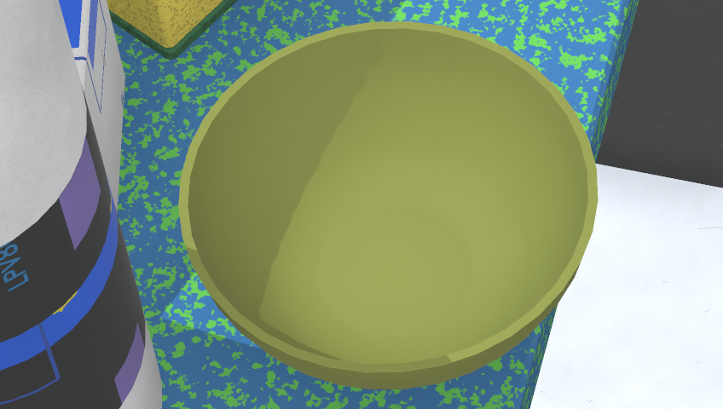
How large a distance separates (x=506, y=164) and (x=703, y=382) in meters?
0.719

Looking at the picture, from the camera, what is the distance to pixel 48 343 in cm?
66.4

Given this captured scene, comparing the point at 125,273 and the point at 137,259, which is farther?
the point at 137,259

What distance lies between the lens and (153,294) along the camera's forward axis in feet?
2.588

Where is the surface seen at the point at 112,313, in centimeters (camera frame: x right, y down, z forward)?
(-7.2, 3.1, 68.8)

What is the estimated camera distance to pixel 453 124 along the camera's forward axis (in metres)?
0.793

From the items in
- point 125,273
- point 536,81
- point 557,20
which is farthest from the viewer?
point 557,20

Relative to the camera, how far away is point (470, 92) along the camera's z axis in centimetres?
78.6

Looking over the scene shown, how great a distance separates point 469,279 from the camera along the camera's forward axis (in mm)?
780

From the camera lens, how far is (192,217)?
74.6cm

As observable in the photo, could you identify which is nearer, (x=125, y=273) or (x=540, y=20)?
(x=125, y=273)

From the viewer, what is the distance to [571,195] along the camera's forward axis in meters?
0.757

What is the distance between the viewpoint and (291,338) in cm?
76.0

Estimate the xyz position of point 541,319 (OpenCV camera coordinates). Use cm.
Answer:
(5.5, 3.5, 72.3)

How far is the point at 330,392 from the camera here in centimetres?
76.5

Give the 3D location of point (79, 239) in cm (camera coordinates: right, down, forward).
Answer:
(-7.7, 1.0, 64.7)

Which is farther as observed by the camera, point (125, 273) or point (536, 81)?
point (536, 81)

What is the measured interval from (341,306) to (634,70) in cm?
72.4

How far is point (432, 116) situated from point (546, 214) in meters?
0.054

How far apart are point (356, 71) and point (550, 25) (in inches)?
3.43

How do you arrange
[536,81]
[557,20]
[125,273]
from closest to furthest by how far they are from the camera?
1. [125,273]
2. [536,81]
3. [557,20]

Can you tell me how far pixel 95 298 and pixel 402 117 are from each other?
162 millimetres

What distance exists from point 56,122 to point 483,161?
0.218 m
